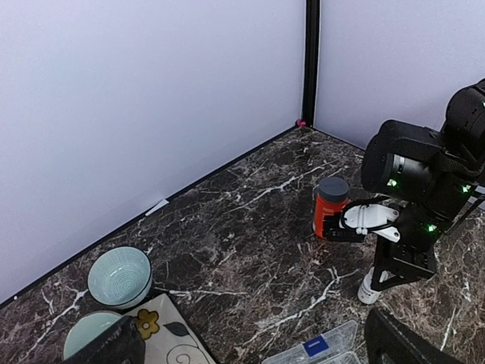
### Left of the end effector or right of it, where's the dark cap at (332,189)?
right

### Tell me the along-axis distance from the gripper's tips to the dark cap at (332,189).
0.333 meters ahead.

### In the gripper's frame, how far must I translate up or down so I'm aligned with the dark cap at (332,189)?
Move the gripper 0.092 meters down.

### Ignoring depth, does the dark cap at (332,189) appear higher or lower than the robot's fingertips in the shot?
The dark cap at (332,189) is higher in the shot.

